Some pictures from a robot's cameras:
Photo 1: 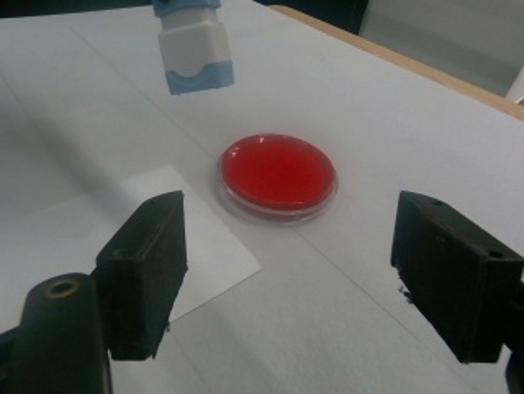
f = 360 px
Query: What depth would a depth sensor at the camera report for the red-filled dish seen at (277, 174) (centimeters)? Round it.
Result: ~23 cm.
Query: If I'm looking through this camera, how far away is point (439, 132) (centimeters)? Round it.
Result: ~32 cm.
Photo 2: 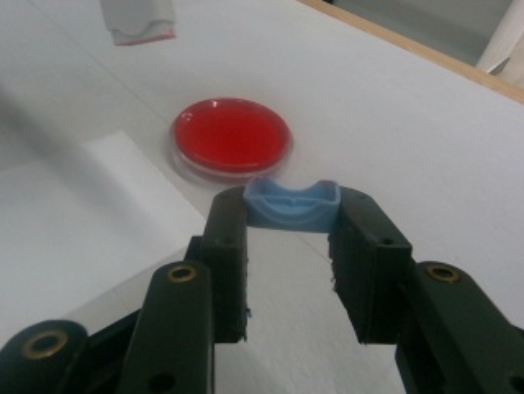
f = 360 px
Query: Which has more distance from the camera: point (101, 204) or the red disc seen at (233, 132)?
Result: The red disc seen at (233, 132).
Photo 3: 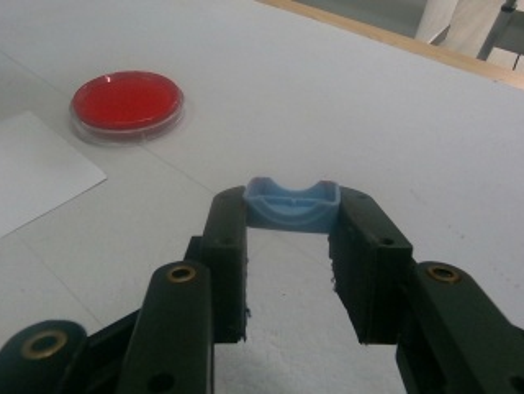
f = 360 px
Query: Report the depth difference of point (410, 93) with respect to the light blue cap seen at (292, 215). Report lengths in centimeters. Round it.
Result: ~22 cm.
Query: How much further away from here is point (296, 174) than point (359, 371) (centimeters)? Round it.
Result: ~8 cm.
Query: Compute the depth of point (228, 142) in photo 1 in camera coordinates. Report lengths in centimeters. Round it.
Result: ~28 cm.
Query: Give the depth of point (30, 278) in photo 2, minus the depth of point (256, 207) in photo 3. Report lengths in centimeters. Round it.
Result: 6 cm.
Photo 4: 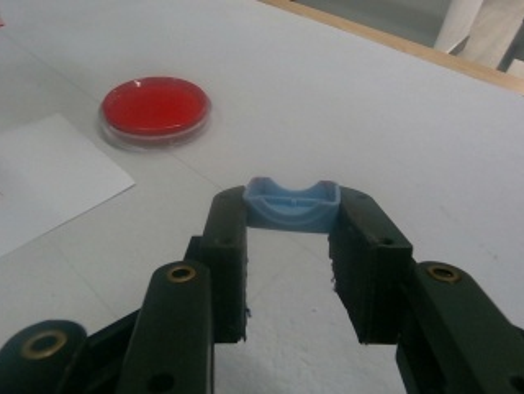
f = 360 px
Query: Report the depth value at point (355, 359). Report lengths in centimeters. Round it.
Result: ~15 cm.
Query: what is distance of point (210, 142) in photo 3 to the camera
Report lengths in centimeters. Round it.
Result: ~25 cm.
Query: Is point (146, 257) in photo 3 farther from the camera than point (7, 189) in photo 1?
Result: No.
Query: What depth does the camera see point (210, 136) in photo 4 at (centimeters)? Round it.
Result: ~26 cm.
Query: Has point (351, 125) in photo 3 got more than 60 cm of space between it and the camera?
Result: No.
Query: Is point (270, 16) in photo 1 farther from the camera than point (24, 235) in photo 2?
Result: Yes.
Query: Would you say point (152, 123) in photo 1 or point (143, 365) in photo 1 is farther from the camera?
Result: Point (152, 123) in photo 1.
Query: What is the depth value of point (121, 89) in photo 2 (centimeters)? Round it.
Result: ~27 cm.
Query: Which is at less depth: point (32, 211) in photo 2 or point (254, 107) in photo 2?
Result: Point (32, 211) in photo 2.
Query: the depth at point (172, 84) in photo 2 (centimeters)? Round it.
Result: ~29 cm.
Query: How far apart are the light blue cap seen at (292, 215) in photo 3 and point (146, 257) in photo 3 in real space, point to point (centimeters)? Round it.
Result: ~11 cm.
